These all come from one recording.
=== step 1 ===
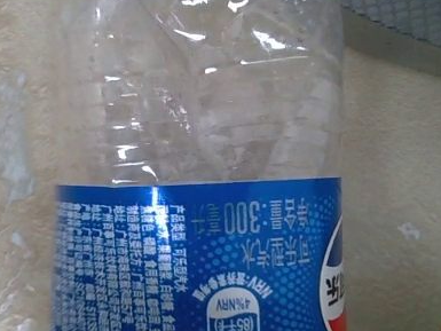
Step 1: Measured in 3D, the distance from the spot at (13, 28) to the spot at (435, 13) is 107 millimeters.
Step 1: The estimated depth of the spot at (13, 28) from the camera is 124 millimeters.
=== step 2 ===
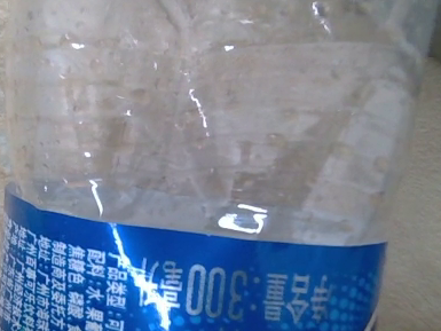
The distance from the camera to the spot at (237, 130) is 102 millimeters.
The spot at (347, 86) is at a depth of 109 millimeters.
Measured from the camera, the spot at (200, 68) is 105 millimeters away.
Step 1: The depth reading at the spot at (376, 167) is 125 millimeters.
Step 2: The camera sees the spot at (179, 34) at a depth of 107 millimeters.
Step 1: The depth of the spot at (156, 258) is 78 millimeters.
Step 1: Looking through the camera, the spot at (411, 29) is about 118 millimeters away.
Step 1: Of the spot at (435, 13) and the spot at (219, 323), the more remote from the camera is the spot at (435, 13).
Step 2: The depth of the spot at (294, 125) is 105 millimeters.
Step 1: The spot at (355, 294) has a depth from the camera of 121 millimeters.
